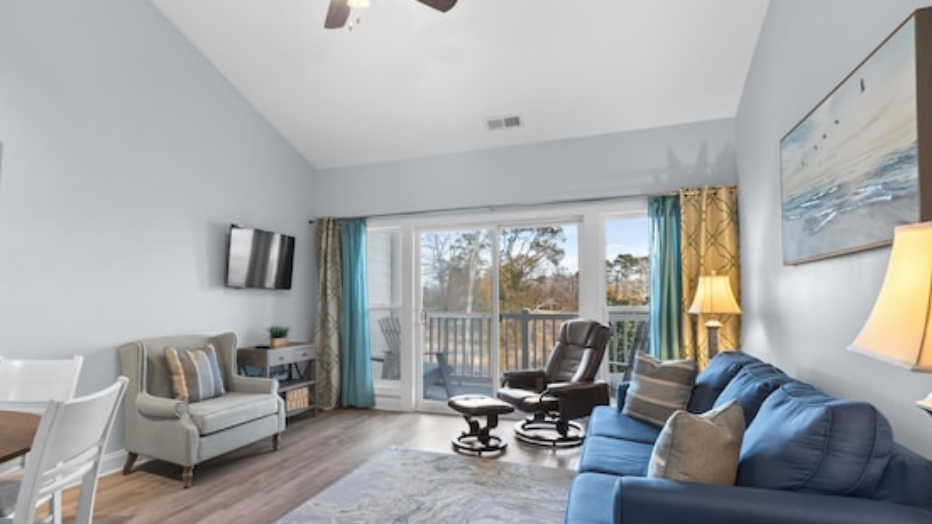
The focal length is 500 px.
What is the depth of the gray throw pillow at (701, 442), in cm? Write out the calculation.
Edge pixels: (655, 442), (742, 442)
Actual size ≈ 27.7 cm
Size in pixels = 742 − 655 = 87 px
Depth = focal length × actual size ÷ size in pixels = 500 × 27.7 ÷ 87 = 159.2 cm
